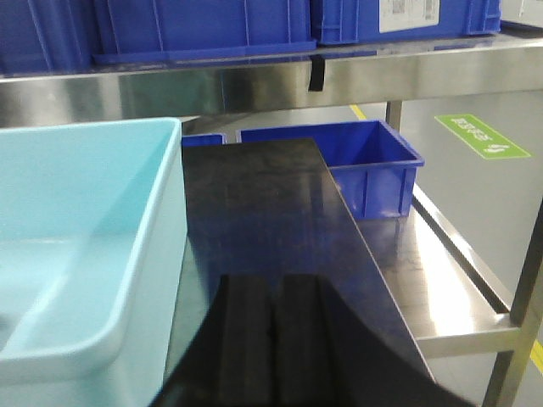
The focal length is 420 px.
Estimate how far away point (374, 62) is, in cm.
53.2
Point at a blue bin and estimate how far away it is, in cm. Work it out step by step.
Location: (340, 21)
Opposite edges: (311, 22), (499, 22)
Apparent span = 499 - 311 = 188 px
Actual span ~ 31.6 cm
Depth = focal length * actual span / apparent span = 420 * 31.6 / 188 = 70.6 cm
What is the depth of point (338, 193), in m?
0.443
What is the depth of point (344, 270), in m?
0.332
